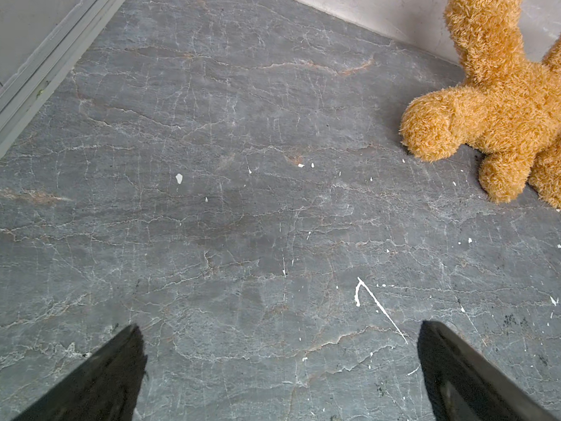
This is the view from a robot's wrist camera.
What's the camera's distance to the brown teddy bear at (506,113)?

0.336 m

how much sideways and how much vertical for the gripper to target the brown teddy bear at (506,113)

0.263 m to the right; 0.006 m up

